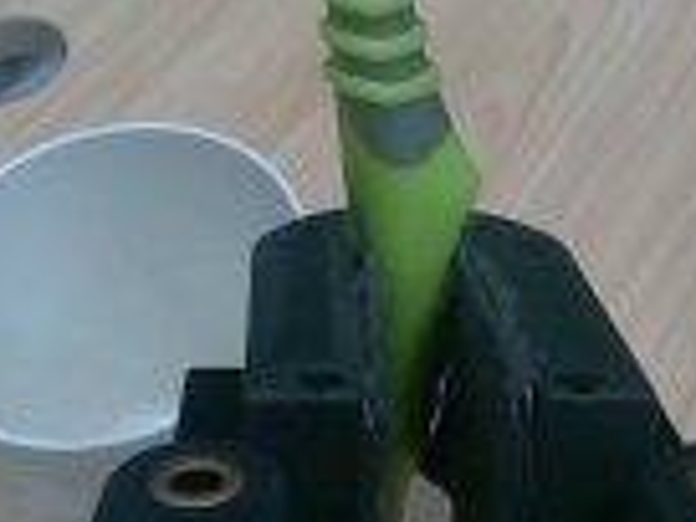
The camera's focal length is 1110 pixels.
1. Along the viewing direction, how far away is point column 273, row 125?
365mm.
2. Along the viewing direction, how far away is the handle at pixel column 381, row 48?
95mm.
3. Along the viewing direction, how far away is the cup at pixel column 94, row 299?
245mm.
4. Along the viewing direction, how far away is point column 693, row 69?
369mm.
5. Along the viewing direction, how far away is point column 125, row 324?
253mm.
